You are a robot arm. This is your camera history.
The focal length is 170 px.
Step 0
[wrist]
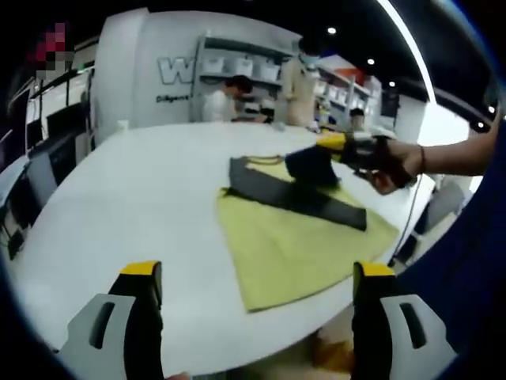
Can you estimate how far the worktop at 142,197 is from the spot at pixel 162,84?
Approx. 258.5 cm.
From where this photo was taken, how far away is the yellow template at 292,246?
Approx. 24.6 cm.
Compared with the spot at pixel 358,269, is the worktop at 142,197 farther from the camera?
Yes.
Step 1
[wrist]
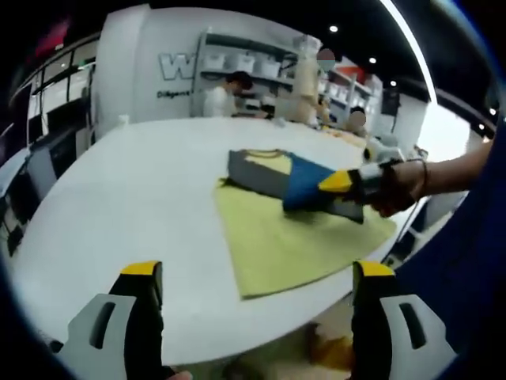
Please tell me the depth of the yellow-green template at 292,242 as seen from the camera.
Approx. 24.2 cm.
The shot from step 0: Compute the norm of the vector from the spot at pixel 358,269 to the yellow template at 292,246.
Approx. 15.9 cm.
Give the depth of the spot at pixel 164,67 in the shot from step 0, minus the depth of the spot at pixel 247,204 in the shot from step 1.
144.6 cm.
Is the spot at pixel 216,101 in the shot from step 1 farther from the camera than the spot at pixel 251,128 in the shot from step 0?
Yes.
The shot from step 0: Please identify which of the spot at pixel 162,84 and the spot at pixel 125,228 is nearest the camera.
The spot at pixel 125,228.
